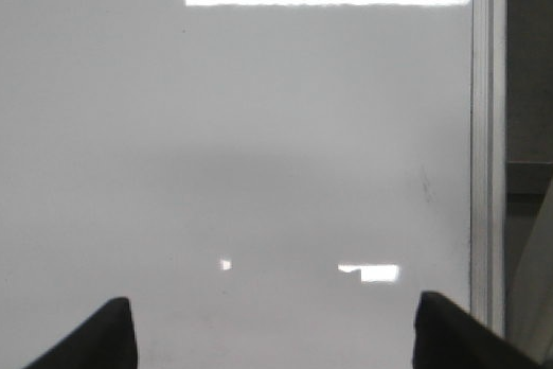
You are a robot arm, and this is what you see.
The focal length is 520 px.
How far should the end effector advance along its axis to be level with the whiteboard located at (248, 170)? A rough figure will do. 0.20 meters
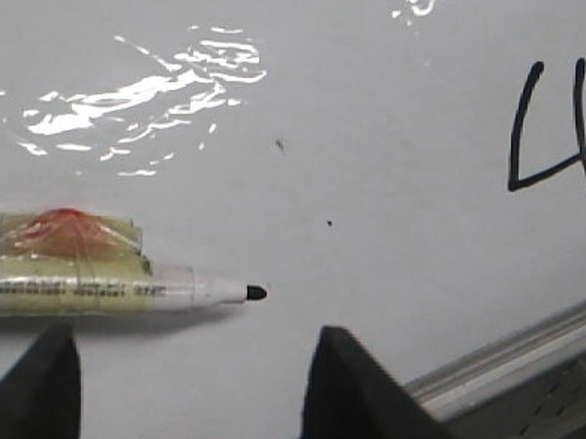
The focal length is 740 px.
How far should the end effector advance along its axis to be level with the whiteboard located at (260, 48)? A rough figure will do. 0.14 meters
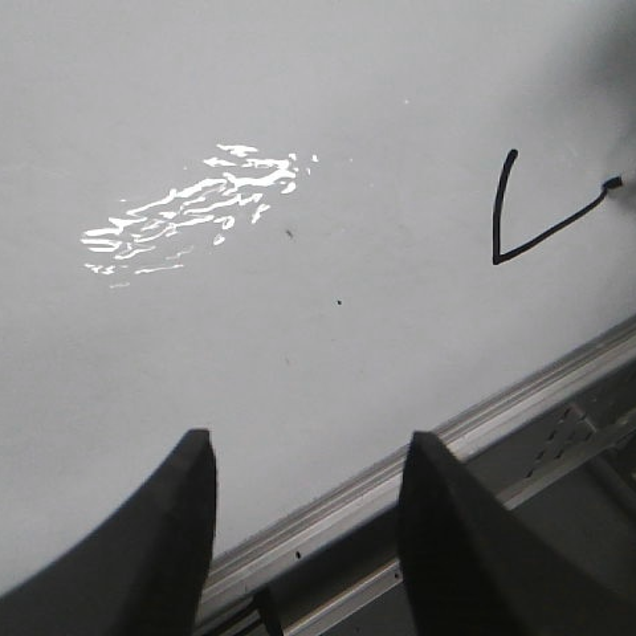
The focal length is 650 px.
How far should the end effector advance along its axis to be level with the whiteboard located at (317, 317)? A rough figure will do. 0.13 meters
